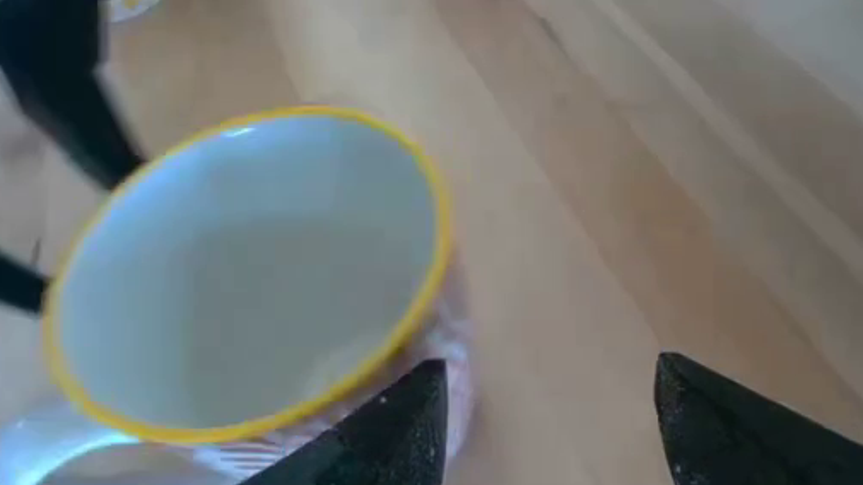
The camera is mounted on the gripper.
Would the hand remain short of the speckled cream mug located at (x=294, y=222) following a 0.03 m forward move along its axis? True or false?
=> True.
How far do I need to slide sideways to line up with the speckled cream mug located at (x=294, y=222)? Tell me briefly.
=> 0.06 m left, more or less.
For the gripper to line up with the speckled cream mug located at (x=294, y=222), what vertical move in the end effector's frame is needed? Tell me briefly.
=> You need 0.02 m up.
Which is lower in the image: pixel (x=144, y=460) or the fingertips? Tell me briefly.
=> Pixel (x=144, y=460) is lower in the image.
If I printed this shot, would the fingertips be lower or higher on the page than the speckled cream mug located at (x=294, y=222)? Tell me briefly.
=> The fingertips are lower in the shot.
